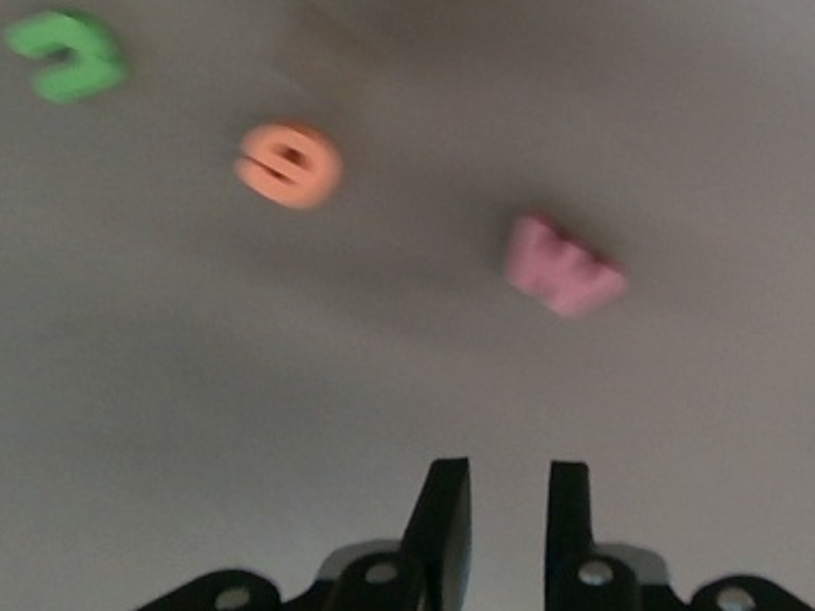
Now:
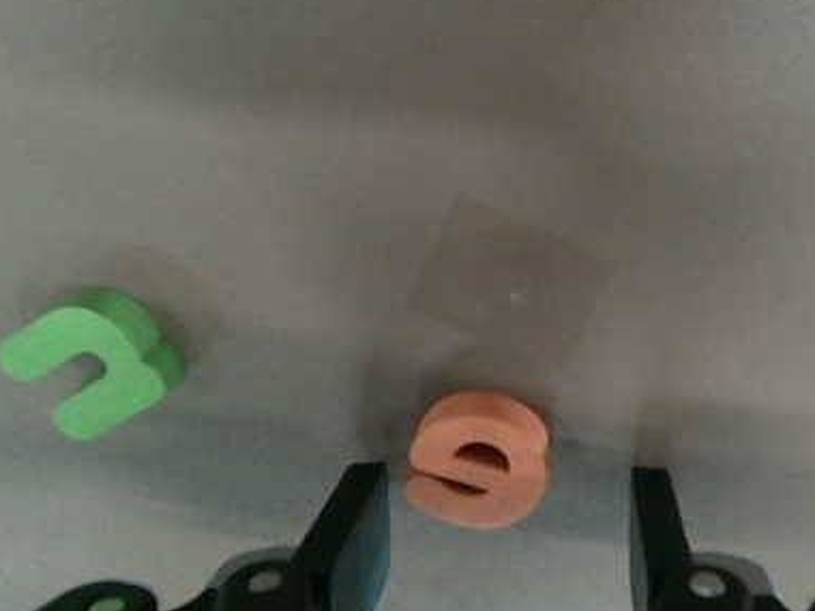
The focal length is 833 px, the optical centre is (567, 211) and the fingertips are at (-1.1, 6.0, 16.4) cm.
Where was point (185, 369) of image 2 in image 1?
[126, 72]
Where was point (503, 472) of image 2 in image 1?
[306, 172]
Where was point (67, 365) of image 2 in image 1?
[52, 52]
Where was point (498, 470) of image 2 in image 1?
[303, 169]
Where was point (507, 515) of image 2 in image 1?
[306, 201]
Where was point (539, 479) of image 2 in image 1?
[329, 181]
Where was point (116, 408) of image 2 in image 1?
[80, 85]
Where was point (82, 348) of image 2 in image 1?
[65, 40]
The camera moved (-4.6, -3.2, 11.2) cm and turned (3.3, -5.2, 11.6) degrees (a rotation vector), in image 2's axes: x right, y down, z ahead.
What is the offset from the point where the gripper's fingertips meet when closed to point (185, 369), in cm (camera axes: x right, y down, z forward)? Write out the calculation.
Same point in image 1: (126, 72)
Lens distortion: small
With the camera's turn undone = (126, 72) rotated by (-3.3, 5.2, -11.6) degrees = (207, 205)
Parallax in y = 205 - 369 = -164 px
Pixels from centre = 205 - 211 = -6 px
Depth = (focal length * move down - pixels from centre * move ahead) / parallax = (833 * (-3.2) - (-6) * 11.2) / (-164) = (-2665.6 - (-67.2)) / (-164) = -2598.4 / (-164) = 15.8 cm
Right of the camera = (x - centre x) * depth / focal length = (185 - 567) * 15.8 / 833 = -7.2 cm
Down from the camera = (y - centre y) * depth / focal length = (369 - 211) * 15.8 / 833 = 3.0 cm
From the fingertips = (right, down, depth) - fingertips = (-7.2, 3.0, 15.8) - (-1.1, 6.0, 16.4) = (-6.1, -3.0, -0.6) cm
Between the fingers? no
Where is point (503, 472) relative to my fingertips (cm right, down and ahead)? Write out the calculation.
Same point in image 1: (306, 172)
Lens distortion: small
With the camera's turn undone = (306, 172) rotated by (-3.3, 5.2, -11.6) degrees = (389, 265)
Parallax in y = 265 - 472 = -207 px
Pixels from centre = 265 - 211 = 54 px
Depth = (focal length * move down - pixels from centre * move ahead) / parallax = (833 * (-3.2) - 54 * 11.2) / (-207) = (-2665.6 - 604.8) / (-207) = -3270.4 / (-207) = 15.8 cm
Right of the camera = (x - centre x) * depth / focal length = (503 - 567) * 15.8 / 833 = -1.2 cm
Down from the camera = (y - centre y) * depth / focal length = (472 - 211) * 15.8 / 833 = 5.0 cm
From the fingertips = (right, down, depth) - fingertips = (-1.2, 5.0, 15.8) - (-1.1, 6.0, 16.4) = (-0.1, -1.0, -0.6) cm
Between the fingers? maybe
